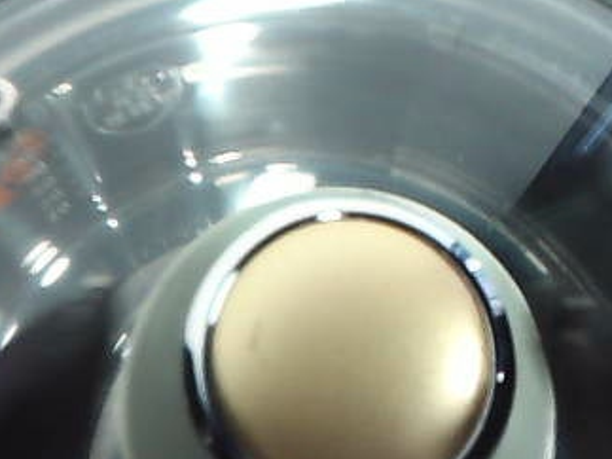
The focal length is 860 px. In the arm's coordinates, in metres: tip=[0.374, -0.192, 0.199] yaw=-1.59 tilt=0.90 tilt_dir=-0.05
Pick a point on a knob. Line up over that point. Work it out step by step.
Knob: at (353, 368)
Going straight down, the gripper lands at: (328, 306)
Offset right in the image ~ 0.000 m
Offset up in the image ~ -0.023 m
Image right, in the arm's axes = (cos(yaw), sin(yaw)) = (cos(-1.59), sin(-1.59)) = (-0.019, -1.000)
Image up, in the arm's axes = (-sin(yaw), cos(yaw)) = (1.000, -0.019)
Move = offset right * image right + offset up * image up = 0.000 * (-0.019, -1.000) + (-0.023) * (1.000, -0.019) = (-0.023, 0.000) m
New position = tip + move = (0.374, -0.192) + (-0.023, 0.000) = (0.351, -0.192) m
Length of the move = sqrt((-0.023)**2 + 0.000**2) = 0.023 m
Lined up before moving (within 0.02 m)? 0.023 >= 0.02, so no
